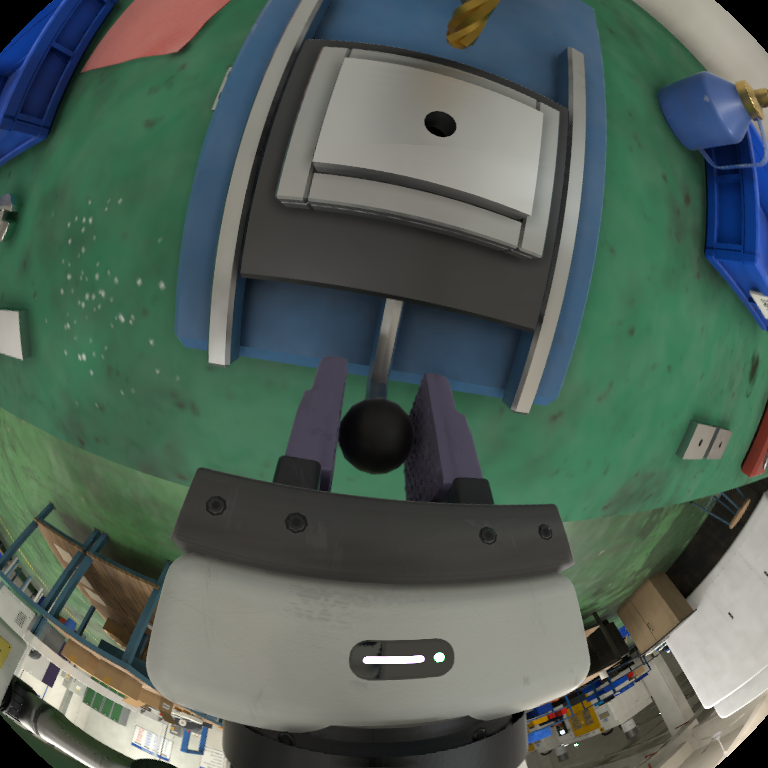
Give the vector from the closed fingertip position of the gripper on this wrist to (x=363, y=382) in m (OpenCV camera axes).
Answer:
(-0.011, -0.008, 0.067)

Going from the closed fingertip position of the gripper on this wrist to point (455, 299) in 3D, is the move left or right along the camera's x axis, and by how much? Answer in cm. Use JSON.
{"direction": "right", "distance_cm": 3.3}

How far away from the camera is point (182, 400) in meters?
0.194

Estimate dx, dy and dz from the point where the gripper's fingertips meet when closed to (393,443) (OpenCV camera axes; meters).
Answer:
(0.006, 0.014, -0.028)

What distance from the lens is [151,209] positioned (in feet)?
0.474

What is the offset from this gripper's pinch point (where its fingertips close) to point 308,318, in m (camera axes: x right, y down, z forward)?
(-0.034, -0.039, 0.012)

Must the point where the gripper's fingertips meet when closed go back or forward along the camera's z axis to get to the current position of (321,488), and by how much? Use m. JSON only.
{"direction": "back", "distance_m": 0.048}

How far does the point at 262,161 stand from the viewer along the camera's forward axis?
0.323 feet

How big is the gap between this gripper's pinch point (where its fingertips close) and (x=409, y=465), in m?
0.031

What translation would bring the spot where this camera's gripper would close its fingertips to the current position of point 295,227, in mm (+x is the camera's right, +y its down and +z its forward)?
(-34, -71, -21)

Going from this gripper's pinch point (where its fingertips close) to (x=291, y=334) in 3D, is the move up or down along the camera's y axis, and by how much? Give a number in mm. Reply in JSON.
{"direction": "up", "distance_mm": 31}

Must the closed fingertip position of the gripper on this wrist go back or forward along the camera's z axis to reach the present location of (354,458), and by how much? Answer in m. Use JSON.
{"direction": "back", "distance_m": 0.026}

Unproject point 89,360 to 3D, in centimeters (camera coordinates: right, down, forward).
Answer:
(-25.2, -2.0, 17.5)

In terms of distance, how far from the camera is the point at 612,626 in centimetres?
228.5

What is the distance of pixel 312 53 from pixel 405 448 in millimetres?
183

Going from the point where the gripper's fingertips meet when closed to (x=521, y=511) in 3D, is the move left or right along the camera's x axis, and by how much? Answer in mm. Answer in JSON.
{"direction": "right", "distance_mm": 38}

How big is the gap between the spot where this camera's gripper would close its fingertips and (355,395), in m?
0.072

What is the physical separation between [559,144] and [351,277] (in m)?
0.126

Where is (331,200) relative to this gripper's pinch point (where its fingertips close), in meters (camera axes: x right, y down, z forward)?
(-0.016, -0.071, -0.038)

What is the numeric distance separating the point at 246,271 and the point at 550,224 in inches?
5.47
